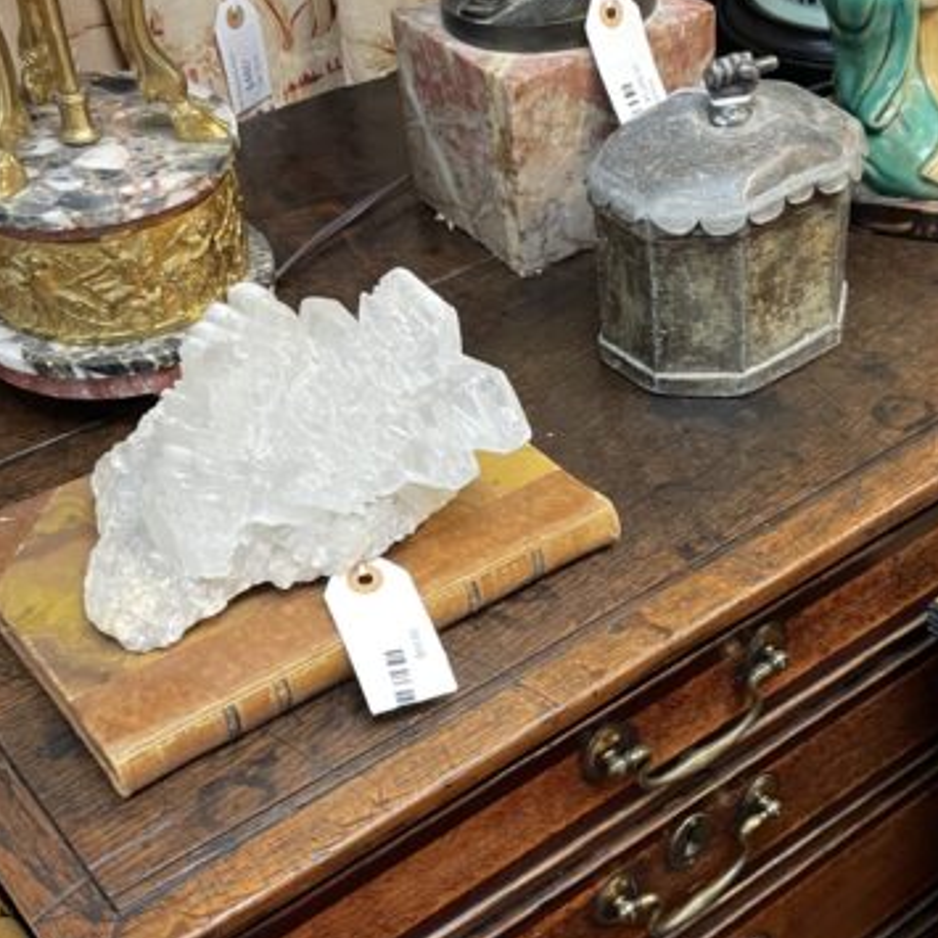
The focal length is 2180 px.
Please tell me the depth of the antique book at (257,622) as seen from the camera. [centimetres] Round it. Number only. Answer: 97
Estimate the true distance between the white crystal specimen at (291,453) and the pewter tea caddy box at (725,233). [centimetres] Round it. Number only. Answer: 24
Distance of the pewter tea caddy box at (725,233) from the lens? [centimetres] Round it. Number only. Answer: 106
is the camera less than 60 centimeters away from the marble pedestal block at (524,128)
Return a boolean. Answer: false
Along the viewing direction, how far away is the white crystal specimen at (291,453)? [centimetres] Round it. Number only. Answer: 96
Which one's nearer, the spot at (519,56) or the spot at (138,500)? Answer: spot at (138,500)
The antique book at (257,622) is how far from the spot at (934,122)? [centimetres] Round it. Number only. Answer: 49
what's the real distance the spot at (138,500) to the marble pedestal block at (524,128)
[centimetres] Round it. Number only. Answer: 32
